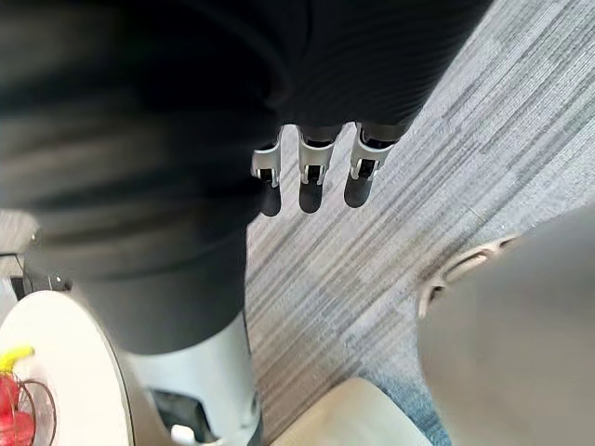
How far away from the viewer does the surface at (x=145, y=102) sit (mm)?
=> About 44 millimeters
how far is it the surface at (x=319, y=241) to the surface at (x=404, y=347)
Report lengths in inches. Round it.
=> About 10 inches
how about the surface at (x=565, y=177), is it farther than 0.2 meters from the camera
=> Yes
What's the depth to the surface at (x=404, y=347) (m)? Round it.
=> About 0.52 meters
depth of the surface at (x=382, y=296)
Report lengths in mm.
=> About 547 millimeters
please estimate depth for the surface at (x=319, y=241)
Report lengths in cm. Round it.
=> About 61 centimeters
